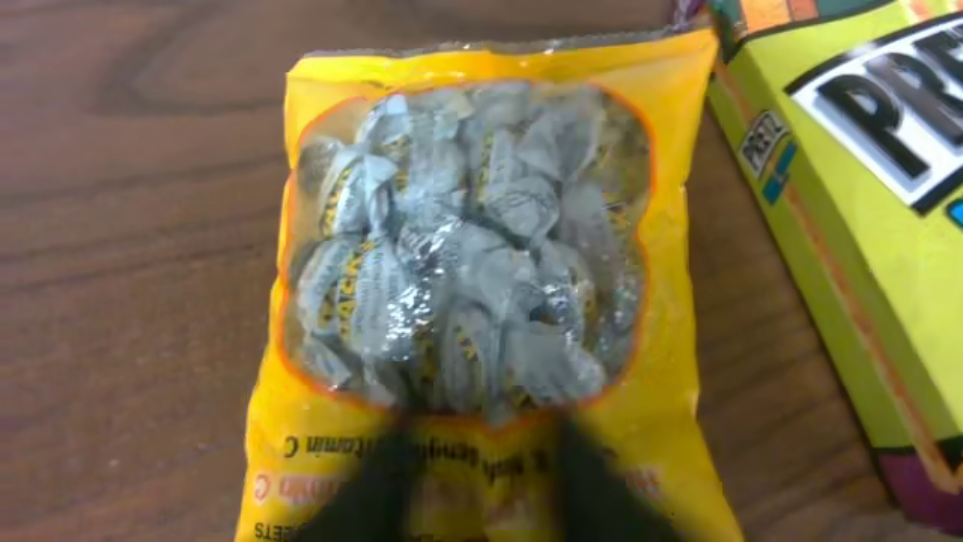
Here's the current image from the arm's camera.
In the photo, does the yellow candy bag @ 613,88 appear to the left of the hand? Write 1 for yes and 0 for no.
0

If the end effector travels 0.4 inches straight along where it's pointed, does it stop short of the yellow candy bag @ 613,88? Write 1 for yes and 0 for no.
1

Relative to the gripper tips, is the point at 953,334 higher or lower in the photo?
higher

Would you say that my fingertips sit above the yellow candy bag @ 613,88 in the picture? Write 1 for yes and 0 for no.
0

